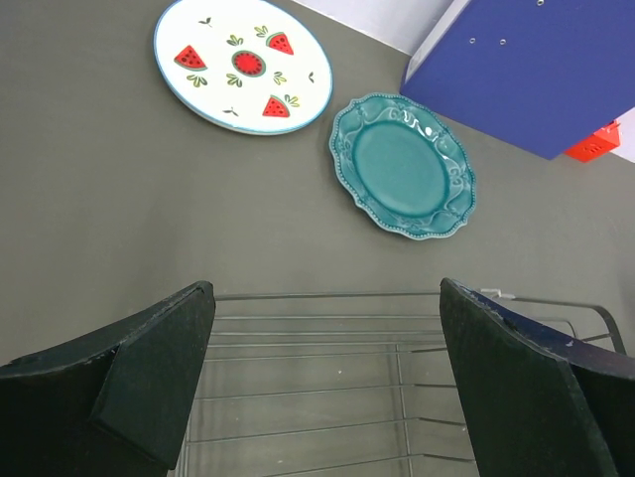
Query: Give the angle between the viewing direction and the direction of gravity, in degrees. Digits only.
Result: 30
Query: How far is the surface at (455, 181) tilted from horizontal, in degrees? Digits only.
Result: 24
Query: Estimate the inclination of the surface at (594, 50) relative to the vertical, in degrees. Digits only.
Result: 1
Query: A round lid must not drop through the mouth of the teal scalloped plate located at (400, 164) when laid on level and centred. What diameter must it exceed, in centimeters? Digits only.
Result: 18.5
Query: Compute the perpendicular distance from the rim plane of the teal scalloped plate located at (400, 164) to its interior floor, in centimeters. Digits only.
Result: 1.7
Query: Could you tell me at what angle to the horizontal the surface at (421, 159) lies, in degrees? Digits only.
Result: 1
